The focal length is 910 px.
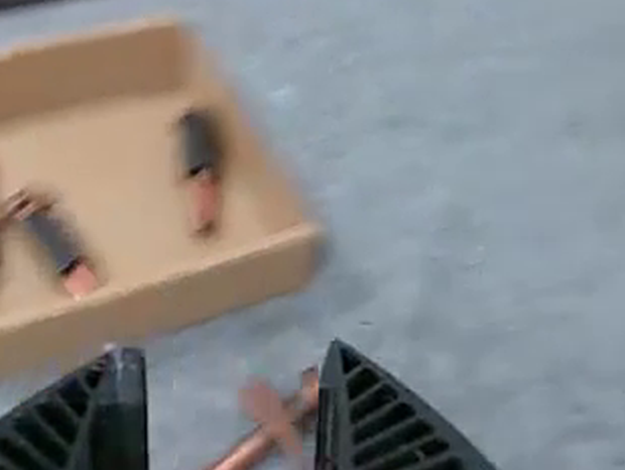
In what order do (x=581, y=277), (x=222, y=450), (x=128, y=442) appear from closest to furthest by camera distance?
(x=128, y=442) < (x=222, y=450) < (x=581, y=277)

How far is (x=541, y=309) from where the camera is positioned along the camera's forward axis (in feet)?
1.357

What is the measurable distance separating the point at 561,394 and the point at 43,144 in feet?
0.884

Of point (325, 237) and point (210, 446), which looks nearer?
point (210, 446)

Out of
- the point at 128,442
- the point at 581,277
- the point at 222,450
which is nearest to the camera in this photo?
the point at 128,442

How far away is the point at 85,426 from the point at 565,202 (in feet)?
1.230

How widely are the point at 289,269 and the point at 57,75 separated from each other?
0.555 ft

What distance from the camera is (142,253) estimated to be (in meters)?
0.420

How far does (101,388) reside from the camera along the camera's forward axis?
12.0 cm

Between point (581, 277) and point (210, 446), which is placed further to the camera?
point (581, 277)

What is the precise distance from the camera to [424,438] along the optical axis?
110mm

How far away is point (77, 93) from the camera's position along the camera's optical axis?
47.4 cm

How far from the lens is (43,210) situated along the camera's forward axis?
425mm

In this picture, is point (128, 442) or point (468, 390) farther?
point (468, 390)

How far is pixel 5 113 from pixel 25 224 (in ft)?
0.252

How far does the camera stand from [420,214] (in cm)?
44.4

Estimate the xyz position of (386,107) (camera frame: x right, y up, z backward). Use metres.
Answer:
(0.038, 0.067, -0.490)

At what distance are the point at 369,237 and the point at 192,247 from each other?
0.270 feet

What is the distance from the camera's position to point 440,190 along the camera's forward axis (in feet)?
1.491

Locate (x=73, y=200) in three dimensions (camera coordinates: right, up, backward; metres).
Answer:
(-0.116, 0.017, -0.438)

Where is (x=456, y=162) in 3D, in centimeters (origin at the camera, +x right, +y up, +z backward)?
(7.0, 3.6, -46.7)

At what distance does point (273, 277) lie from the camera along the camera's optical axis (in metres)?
0.400
